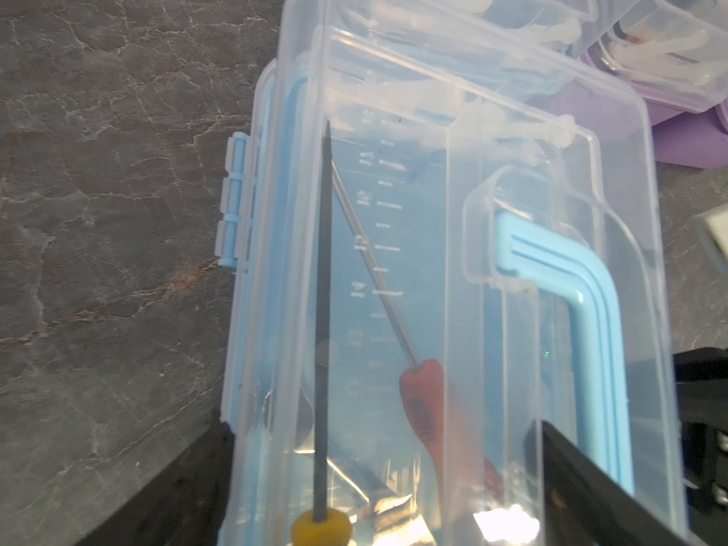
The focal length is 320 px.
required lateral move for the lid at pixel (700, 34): right
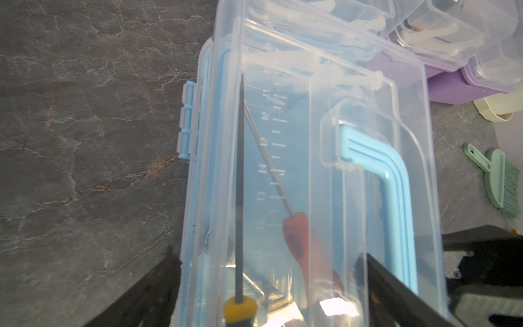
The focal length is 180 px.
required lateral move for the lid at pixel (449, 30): right
